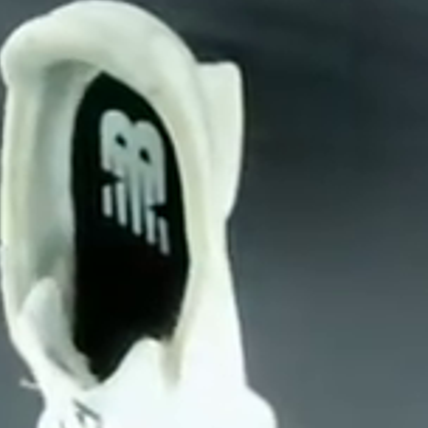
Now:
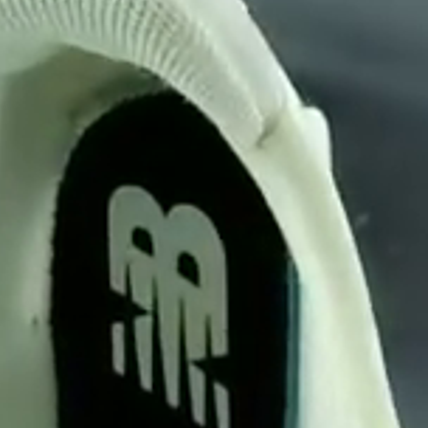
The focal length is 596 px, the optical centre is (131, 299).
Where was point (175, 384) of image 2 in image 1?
[138, 220]
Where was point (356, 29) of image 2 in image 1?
[267, 11]
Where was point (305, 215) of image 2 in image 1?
[184, 129]
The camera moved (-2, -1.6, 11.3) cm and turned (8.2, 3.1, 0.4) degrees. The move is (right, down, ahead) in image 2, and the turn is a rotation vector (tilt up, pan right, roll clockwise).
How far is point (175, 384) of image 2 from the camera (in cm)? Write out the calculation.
Match in image 1: (138, 220)
Lens distortion: small
Corrected for the turn = (138, 220) rotated by (-8.2, -3.1, -0.4) degrees = (106, 306)
Parallax in y = 306 − 384 = -78 px
Pixels from centre = 306 − 299 = 7 px
Depth = (focal length × move down − pixels from centre × move ahead) / parallax = (596 × (-1.6) − 7 × 11.3) / (-78) = (-953.6 − 79.1) / (-78) = -1032.7 / (-78) = 13.2 cm
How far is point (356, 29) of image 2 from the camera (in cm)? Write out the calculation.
Match in image 1: (267, 11)
Lens distortion: too large to triangulate
Depth ≈ 16.0 cm
